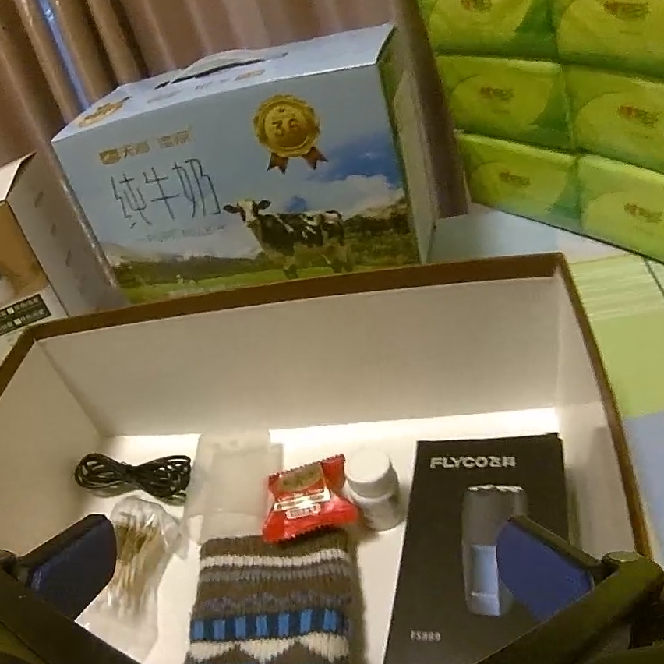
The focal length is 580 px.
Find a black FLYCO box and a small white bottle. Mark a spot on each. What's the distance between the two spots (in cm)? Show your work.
Black FLYCO box: at (481, 536), depth ≈ 25.4 cm
Small white bottle: at (376, 485), depth ≈ 29.7 cm
Gap in the image plane ≈ 4.8 cm
Depth gap = 29.7 - 25.4 = 4.3 cm
Total distance = √(gap in the image plane² + depth gap²) = √(4.8² + 4.3²) = 6.4 cm
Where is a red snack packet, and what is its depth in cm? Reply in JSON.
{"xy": [305, 505], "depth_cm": 31.2}
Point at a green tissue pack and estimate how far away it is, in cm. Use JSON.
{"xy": [582, 107], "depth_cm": 38.2}
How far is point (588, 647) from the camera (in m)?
0.064
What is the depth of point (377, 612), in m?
0.283
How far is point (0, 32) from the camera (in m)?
1.010
